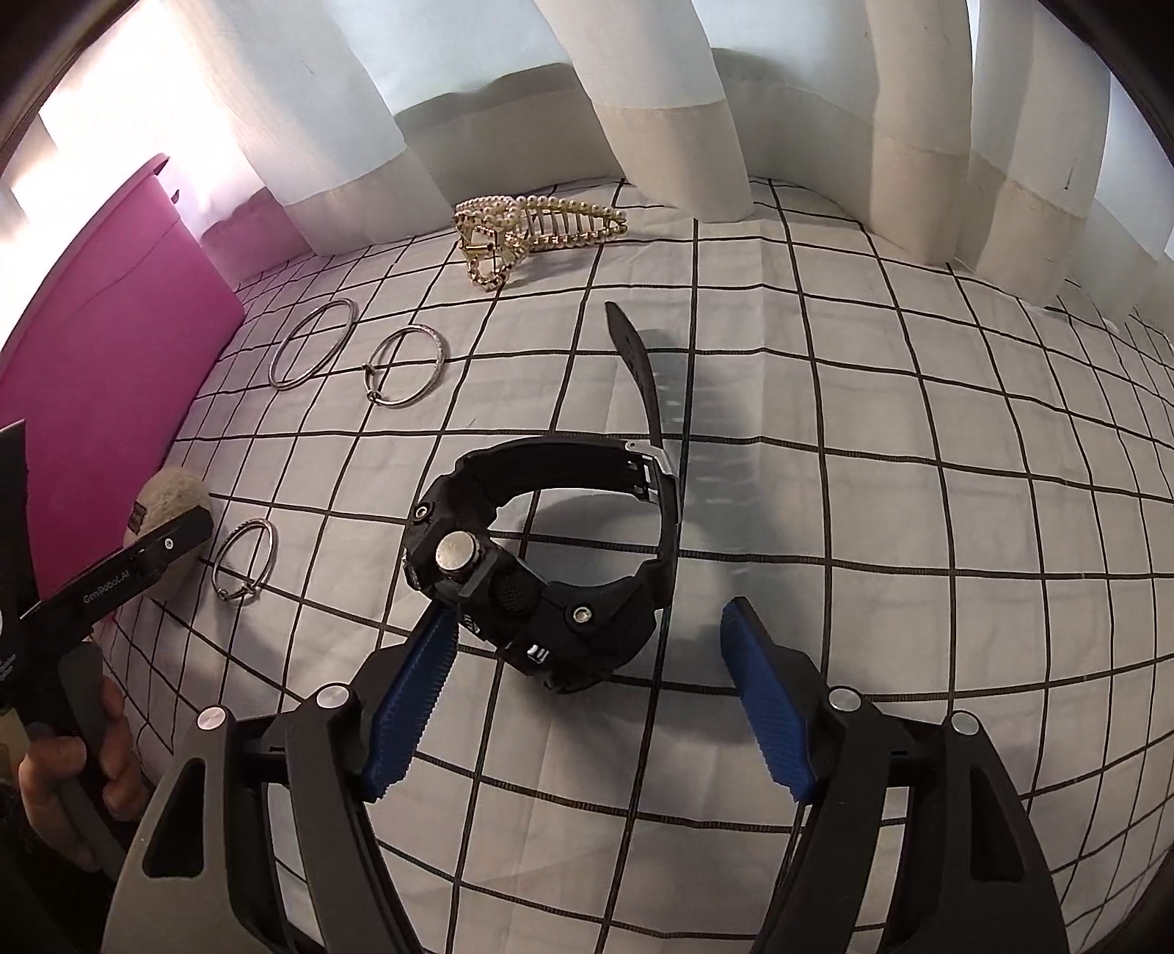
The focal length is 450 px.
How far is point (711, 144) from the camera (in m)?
0.15
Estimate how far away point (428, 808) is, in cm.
11.4
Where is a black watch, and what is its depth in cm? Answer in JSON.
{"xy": [564, 634], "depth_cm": 9.7}
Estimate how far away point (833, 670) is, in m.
0.11
